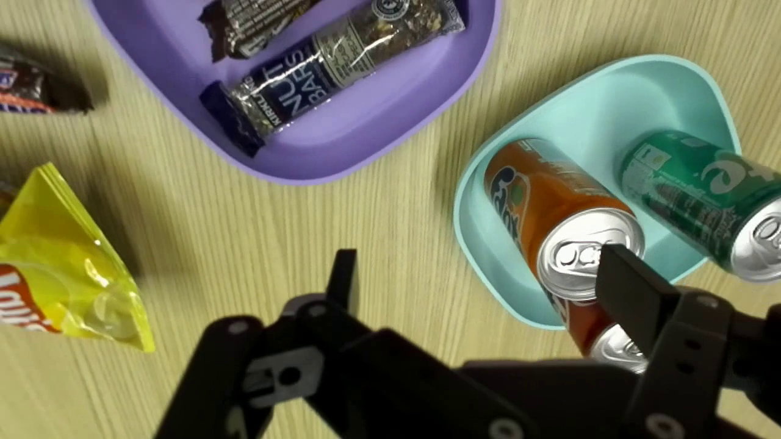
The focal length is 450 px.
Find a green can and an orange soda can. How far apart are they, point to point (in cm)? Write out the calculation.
Green can: at (709, 192), depth ≈ 24.0 cm
Orange soda can: at (565, 217), depth ≈ 21.0 cm
Offset in the image plane ≈ 9.0 cm
Depth offset = 24.0 - 21.0 = 3.0 cm
Total distance = √(offset in the image plane² + depth offset²) = √(9.0² + 3.0²) = 9.5 cm
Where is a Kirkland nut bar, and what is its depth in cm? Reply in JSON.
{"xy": [386, 26], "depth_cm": 23.3}
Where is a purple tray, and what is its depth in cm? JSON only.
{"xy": [340, 138], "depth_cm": 28.3}
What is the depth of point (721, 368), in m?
0.083
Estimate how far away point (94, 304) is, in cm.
26.3
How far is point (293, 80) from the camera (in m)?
0.242
